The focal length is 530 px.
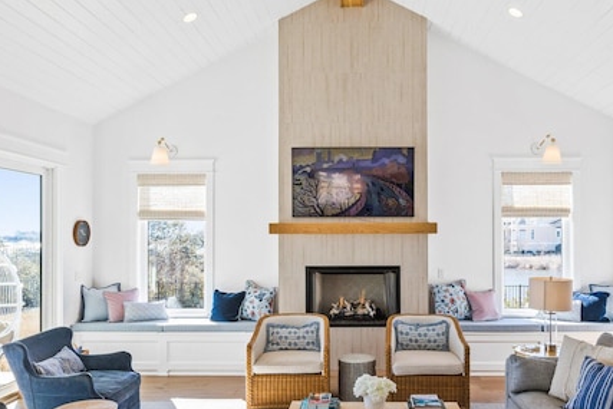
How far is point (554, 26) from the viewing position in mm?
4522

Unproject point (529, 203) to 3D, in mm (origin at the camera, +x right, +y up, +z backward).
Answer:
(2577, 18, -5958)

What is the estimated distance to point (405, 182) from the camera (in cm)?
552

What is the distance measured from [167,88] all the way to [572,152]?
4718 millimetres

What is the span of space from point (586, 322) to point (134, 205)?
5.22 m

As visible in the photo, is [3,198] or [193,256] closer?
[3,198]

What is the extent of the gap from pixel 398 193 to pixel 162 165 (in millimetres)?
2742

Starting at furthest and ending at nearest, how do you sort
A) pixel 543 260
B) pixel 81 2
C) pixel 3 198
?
pixel 543 260 > pixel 3 198 > pixel 81 2

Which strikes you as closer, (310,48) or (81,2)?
(81,2)

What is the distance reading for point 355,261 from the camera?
5.56m

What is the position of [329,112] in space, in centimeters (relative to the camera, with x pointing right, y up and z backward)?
(25, 96, -566)

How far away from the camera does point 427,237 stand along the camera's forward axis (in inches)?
219

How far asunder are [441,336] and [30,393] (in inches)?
130

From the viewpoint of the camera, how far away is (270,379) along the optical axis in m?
4.47

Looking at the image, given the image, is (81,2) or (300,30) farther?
(300,30)

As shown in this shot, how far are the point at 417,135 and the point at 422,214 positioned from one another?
2.74 ft

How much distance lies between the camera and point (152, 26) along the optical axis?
487cm

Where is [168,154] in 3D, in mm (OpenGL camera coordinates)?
(-1575, 570, -6333)

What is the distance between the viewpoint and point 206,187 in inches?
248

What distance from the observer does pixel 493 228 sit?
592cm

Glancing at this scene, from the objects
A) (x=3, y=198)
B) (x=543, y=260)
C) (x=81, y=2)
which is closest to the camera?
(x=81, y=2)

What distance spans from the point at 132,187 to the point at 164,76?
1.33 metres

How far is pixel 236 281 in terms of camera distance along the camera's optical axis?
618 cm
